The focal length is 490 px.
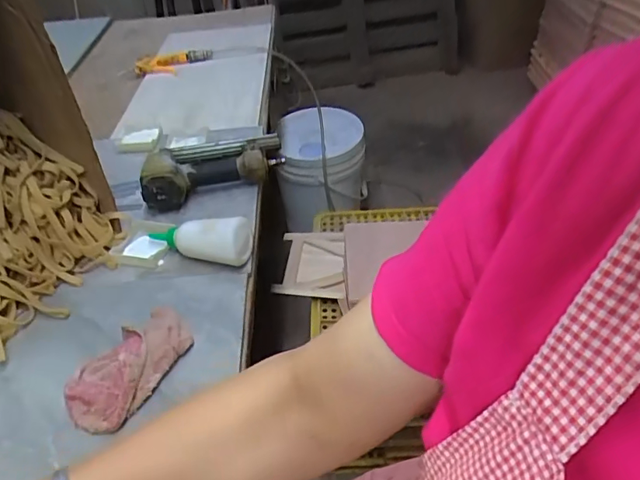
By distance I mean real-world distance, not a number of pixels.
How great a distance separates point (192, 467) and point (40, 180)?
506 mm

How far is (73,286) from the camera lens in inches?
26.18

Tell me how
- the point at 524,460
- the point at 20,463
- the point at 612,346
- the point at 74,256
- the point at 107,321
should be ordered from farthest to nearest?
1. the point at 74,256
2. the point at 107,321
3. the point at 20,463
4. the point at 524,460
5. the point at 612,346

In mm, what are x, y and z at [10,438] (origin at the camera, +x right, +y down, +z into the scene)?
(-322, 206, 508)

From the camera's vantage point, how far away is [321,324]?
1.104 metres

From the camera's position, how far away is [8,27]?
547mm

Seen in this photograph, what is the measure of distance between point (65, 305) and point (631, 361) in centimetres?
63.6

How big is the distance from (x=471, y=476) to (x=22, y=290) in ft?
1.987

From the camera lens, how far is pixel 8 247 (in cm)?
63.1

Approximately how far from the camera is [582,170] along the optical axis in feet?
0.609

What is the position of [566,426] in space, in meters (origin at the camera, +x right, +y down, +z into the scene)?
(0.095, 0.072, 0.189)

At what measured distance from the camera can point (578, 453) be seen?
18.4cm

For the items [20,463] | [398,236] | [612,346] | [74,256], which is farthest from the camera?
[398,236]

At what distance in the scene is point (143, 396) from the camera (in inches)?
20.57

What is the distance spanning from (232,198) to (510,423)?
25.29 inches

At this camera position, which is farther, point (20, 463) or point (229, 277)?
point (229, 277)

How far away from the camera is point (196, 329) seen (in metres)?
0.590

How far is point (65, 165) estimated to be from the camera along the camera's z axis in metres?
0.674

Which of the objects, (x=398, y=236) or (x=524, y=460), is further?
(x=398, y=236)

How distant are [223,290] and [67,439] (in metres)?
0.237

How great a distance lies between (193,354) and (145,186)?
0.288 metres

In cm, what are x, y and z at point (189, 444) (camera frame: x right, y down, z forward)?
(-8.2, 12.9, 30.7)

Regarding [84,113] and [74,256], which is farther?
[84,113]
